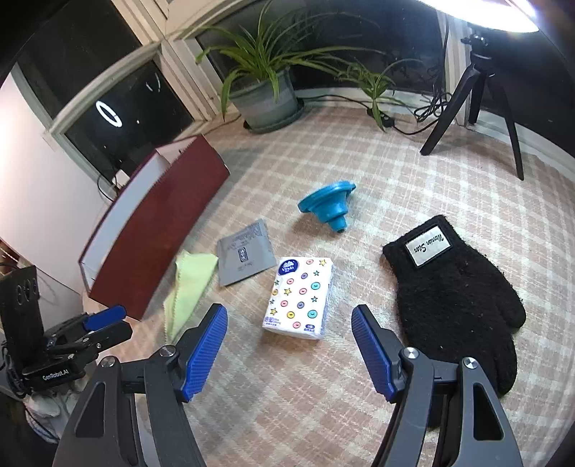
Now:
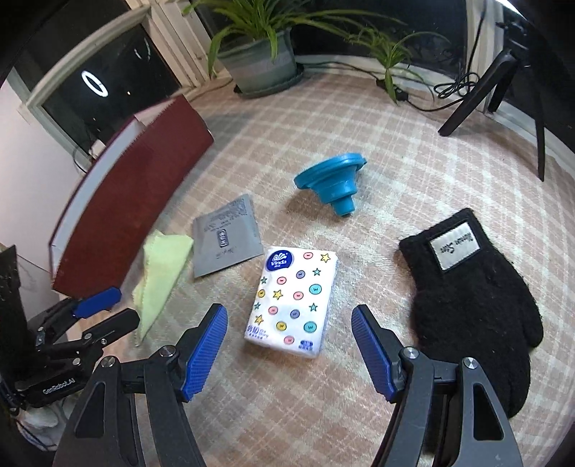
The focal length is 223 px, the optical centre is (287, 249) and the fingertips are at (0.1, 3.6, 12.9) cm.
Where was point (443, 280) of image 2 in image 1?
[418, 274]
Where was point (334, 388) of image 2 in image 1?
[335, 368]
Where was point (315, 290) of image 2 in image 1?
[315, 286]
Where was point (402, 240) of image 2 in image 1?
[384, 246]
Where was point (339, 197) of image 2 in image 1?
[333, 217]
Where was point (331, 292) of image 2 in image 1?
[329, 289]
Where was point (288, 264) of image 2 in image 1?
[295, 269]
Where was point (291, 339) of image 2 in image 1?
[298, 324]
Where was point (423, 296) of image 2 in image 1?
[404, 289]
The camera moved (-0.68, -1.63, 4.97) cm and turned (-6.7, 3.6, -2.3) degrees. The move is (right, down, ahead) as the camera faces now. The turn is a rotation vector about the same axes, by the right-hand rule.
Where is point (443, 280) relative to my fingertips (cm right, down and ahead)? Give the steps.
In image 1: (418, 274)
Lens distortion: too large to triangulate
Depth ≈ 12.7 cm
Right of the camera ≈ 10.9 cm
Down from the camera ≈ 2.1 cm
Offset = (right, down, depth) − fingertips = (10.9, 2.1, 12.7) − (0.1, 3.6, 12.9) = (10.8, -1.5, -0.2) cm
Is that point where the fingertips would close? no
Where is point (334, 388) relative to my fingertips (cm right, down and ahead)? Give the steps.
In image 1: (335, 368)
Lens distortion: too large to triangulate
Depth ≈ 13.5 cm
Right of the camera ≈ 3.4 cm
Down from the camera ≈ 10.0 cm
Offset = (right, down, depth) − fingertips = (3.4, 10.0, 13.5) − (0.1, 3.6, 12.9) = (3.3, 6.4, 0.6) cm
Is that point where the fingertips would close? no
